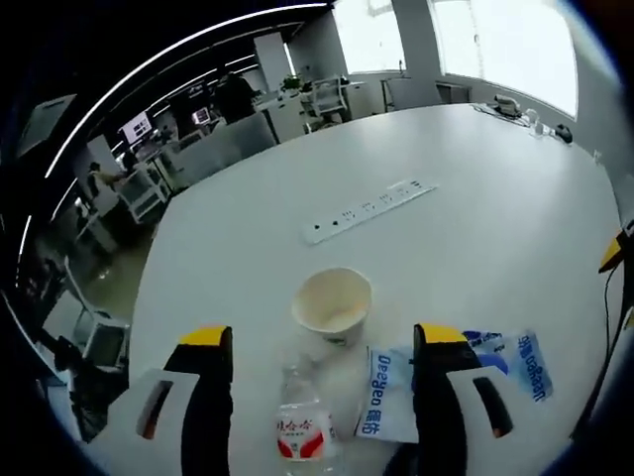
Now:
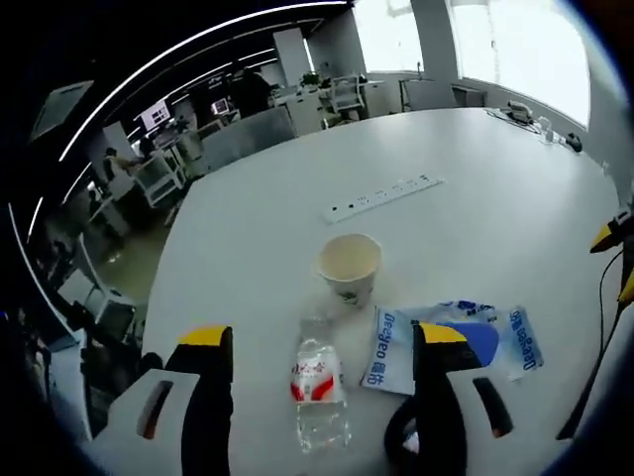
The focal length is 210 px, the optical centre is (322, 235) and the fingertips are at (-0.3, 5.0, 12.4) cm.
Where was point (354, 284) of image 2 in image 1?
[341, 333]
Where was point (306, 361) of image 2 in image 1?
[291, 418]
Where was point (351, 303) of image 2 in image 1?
[339, 345]
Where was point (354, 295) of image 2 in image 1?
[341, 339]
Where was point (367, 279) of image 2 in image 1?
[355, 325]
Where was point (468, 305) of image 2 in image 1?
[472, 335]
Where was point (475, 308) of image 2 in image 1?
[480, 338]
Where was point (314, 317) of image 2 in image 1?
[296, 366]
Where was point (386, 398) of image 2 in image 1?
[383, 445]
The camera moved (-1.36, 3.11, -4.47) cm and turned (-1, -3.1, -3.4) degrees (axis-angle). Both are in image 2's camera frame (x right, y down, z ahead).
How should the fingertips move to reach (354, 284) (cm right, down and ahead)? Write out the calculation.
Same point in image 1: (341, 333)
Lens distortion: too large to triangulate
Depth by eye ≈ 20.9 cm
Right of the camera = (x - centre x) * depth / focal length = (354 - 322) * 20.9 / 210 = 3.2 cm
Down from the camera = (y - centre y) * depth / focal length = (284 - 235) * 20.9 / 210 = 4.9 cm
Offset = (right, down, depth) - fingertips = (3.2, 4.9, 20.9) - (-0.3, 5.0, 12.4) = (3.5, -0.1, 8.5) cm
Would closing now pinch that exact spot? no
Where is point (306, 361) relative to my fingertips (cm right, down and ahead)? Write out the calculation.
Same point in image 1: (291, 418)
Lens distortion: too large to triangulate
Depth by eye ≈ 17.5 cm
Right of the camera ≈ -1.6 cm
Down from the camera ≈ 12.0 cm
Offset = (right, down, depth) - fingertips = (-1.6, 12.0, 17.5) - (-0.3, 5.0, 12.4) = (-1.3, 7.0, 5.1) cm
Would closing now pinch that exact spot? no
